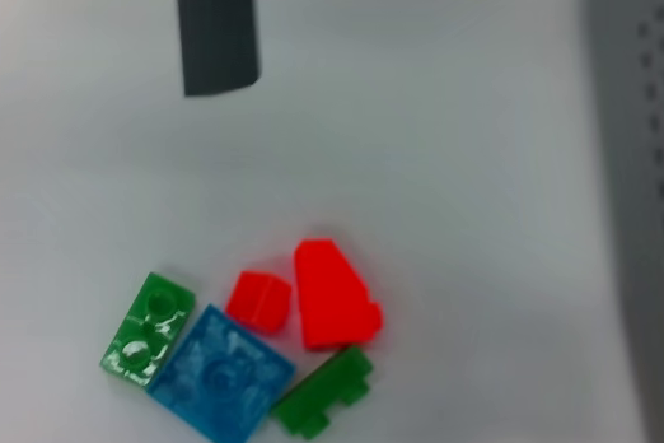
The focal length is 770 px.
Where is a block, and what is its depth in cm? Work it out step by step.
Pixel: (227, 379)
Edges: (178, 347), (267, 413)
Apparent size = √((267 − 178)² + (413 − 347)²) = 111 px
Physical size ≈ 3.3 cm
Depth = focal length × physical size ÷ apparent size = 770 × 3.3 ÷ 111 = 22.9 cm
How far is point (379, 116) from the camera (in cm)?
26.4
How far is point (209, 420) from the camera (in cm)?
22.5
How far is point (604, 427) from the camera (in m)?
0.24
